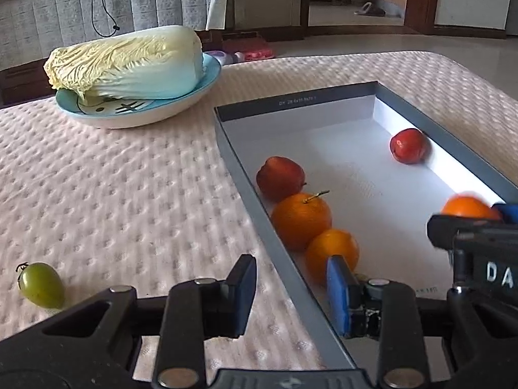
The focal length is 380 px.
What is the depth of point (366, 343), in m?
0.194
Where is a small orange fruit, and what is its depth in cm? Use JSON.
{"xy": [331, 243], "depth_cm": 21.6}
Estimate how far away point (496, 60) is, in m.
2.255
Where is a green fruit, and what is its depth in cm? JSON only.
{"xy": [38, 280], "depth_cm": 19.0}
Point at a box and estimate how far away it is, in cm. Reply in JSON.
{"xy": [337, 131], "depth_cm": 37.3}
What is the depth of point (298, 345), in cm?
19.4
